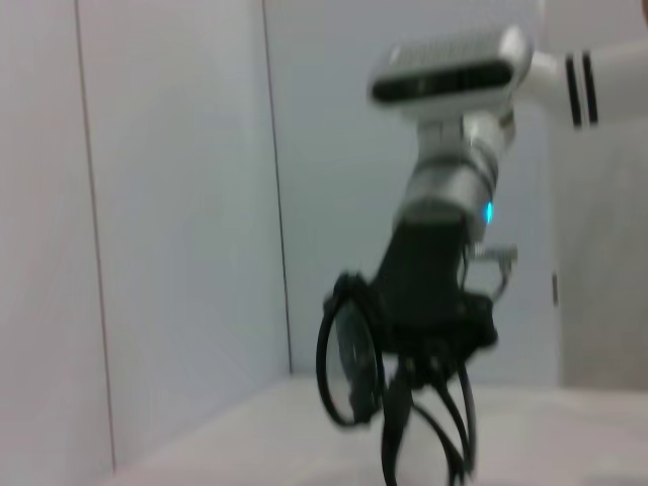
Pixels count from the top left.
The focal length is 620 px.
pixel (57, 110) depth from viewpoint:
558 millimeters
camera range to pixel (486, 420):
673 millimeters
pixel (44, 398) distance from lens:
540 millimeters
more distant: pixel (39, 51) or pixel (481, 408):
pixel (481, 408)
